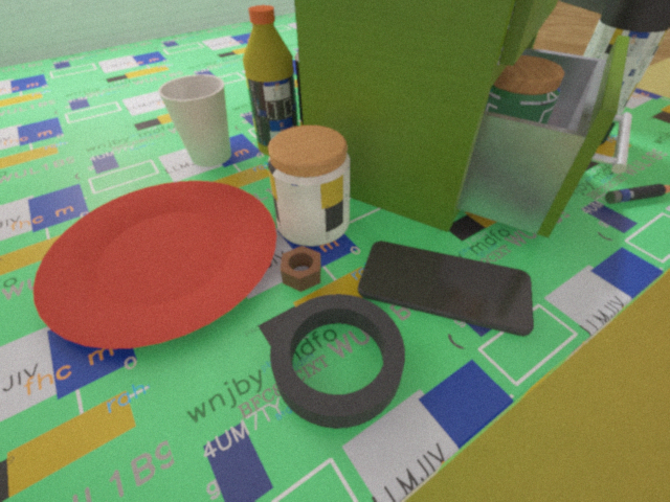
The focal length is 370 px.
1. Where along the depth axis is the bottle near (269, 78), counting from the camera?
46.2 centimeters
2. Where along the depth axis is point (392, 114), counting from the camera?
36.8 centimeters
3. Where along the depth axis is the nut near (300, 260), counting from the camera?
38.5 centimeters
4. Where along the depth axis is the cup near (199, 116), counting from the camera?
46.4 centimeters
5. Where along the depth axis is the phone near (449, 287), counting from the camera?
35.9 centimeters
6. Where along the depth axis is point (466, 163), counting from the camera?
36.0 centimeters
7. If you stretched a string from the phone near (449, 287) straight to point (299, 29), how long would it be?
28.8 centimeters
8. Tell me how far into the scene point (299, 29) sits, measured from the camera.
36.3 centimeters
